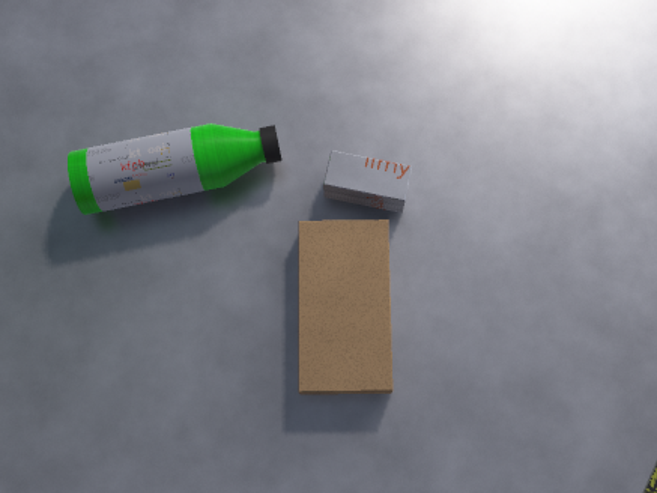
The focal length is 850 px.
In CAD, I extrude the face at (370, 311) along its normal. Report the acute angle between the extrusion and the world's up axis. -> 0°
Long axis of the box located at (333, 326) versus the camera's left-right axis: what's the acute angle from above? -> 90°
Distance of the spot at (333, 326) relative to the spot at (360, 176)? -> 4.8 inches
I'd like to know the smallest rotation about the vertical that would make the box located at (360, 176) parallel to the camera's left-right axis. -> 12°
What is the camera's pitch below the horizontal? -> 76°
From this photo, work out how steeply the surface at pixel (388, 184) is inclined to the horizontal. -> 0°
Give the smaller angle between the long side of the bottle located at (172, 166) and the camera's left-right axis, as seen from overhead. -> 12°
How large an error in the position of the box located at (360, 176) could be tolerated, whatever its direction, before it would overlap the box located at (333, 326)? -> 0.6 inches
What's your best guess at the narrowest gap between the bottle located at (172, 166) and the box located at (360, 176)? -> 1.5 inches
